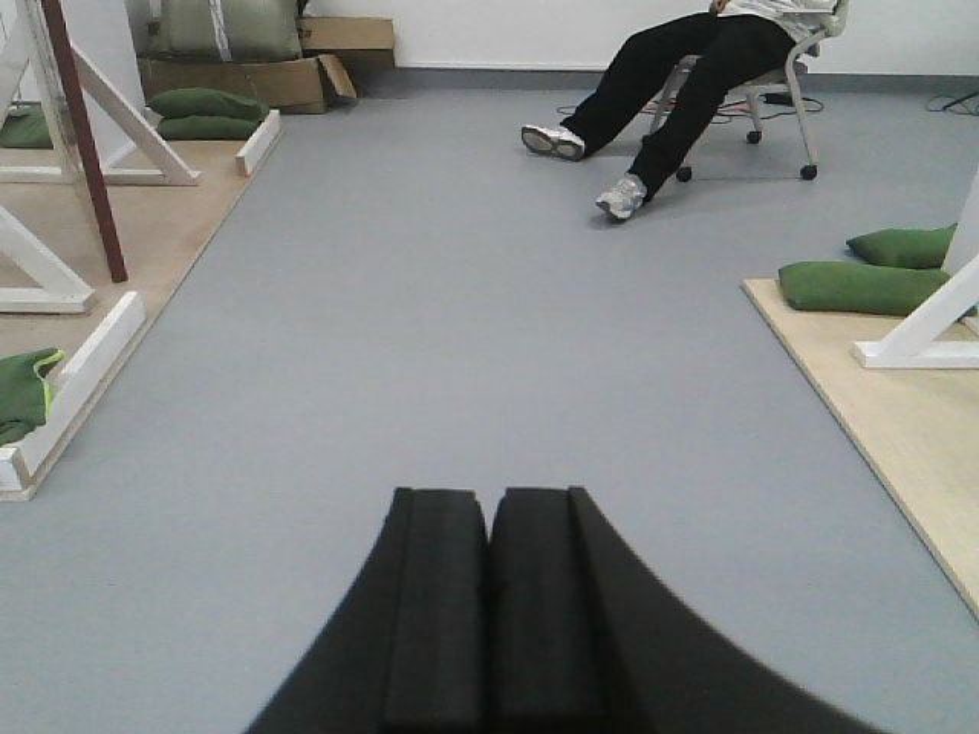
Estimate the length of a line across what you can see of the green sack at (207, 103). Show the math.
True span ≈ 46.0 cm
Opposite edges: (149, 101), (265, 105)
Apparent span = sqrt((265 - 149)^2 + (105 - 101)^2) = 116 px
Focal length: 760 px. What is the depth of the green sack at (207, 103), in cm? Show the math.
Depth = focal length * true span / apparent span = 760 * 46.0 / 116 = 301.4 cm
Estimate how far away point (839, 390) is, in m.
1.66
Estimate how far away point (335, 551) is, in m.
1.26
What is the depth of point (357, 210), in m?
2.56
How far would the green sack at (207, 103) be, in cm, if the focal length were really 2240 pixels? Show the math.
Depth = focal length * true span / apparent span = 2240 * 46.0 / 116 = 888.3 cm
